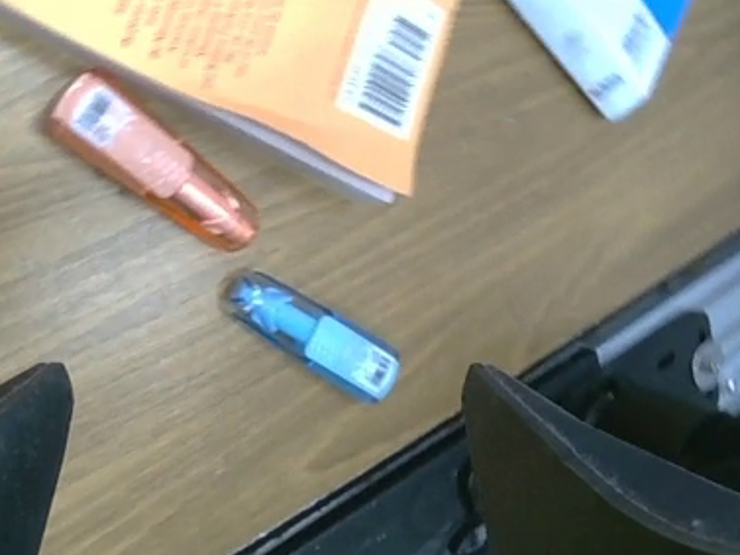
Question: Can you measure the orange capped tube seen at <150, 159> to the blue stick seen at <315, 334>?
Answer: That's roughly 9.6 centimetres.

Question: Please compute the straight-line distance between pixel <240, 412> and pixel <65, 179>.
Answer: Roughly 11.5 centimetres in a straight line.

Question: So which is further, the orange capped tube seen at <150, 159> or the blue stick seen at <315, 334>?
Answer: The blue stick is farther.

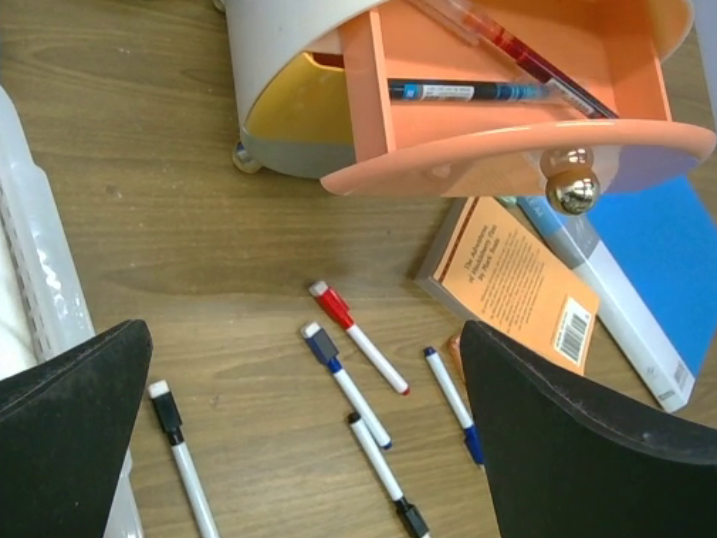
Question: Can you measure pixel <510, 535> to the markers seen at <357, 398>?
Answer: That's roughly 29.7 centimetres.

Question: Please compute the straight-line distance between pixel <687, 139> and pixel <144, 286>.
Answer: Roughly 30.6 centimetres in a straight line.

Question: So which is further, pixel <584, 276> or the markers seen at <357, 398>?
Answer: Pixel <584, 276> is farther.

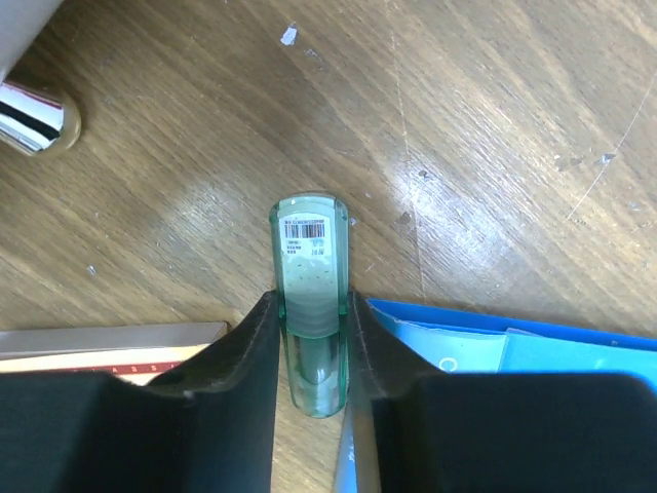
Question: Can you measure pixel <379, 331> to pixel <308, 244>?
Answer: That's roughly 4.3 centimetres.

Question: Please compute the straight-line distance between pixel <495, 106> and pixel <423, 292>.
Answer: Roughly 6.9 centimetres in a straight line.

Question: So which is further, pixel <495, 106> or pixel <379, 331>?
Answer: Pixel <495, 106> is farther.

